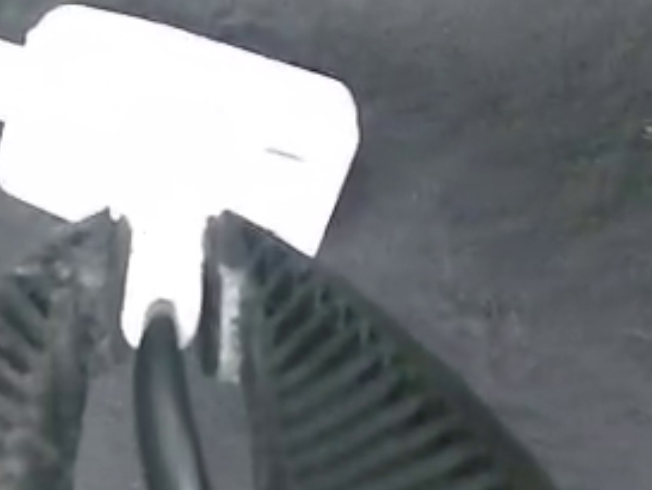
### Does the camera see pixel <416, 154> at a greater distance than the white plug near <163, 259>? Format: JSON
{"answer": true}

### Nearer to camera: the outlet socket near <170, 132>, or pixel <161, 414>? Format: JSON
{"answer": "pixel <161, 414>"}

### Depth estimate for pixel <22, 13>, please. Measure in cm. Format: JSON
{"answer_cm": 15.7}

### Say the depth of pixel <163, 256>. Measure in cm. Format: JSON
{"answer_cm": 13.8}

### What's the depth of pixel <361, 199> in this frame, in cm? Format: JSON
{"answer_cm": 17.3}

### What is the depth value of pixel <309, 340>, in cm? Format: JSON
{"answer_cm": 11.2}

